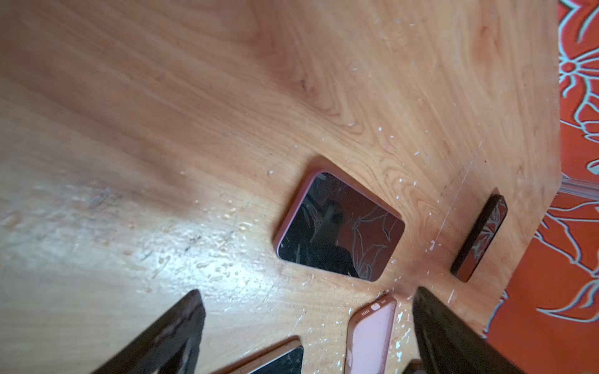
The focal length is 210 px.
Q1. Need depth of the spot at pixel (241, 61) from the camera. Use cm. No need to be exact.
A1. 12

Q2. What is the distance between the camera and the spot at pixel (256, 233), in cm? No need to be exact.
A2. 15

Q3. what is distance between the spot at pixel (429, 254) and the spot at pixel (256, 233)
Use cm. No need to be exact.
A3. 27

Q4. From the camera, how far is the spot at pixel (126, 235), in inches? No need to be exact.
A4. 4

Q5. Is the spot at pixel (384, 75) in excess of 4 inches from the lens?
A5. Yes

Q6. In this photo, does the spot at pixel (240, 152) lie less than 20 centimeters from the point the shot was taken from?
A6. Yes

